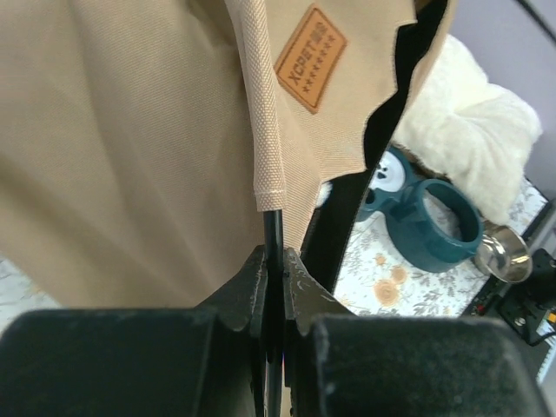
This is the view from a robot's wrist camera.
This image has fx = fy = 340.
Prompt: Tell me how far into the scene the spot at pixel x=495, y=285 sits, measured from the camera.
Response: around 60.0 centimetres

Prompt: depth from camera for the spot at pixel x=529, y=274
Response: around 59.5 centimetres

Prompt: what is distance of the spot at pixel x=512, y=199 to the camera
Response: around 57.6 centimetres

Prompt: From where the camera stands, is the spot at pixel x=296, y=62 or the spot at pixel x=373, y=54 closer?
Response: the spot at pixel x=296, y=62

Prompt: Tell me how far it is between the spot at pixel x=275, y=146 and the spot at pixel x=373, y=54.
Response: around 13.2 centimetres

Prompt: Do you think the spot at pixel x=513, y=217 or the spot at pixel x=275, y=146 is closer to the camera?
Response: the spot at pixel x=275, y=146

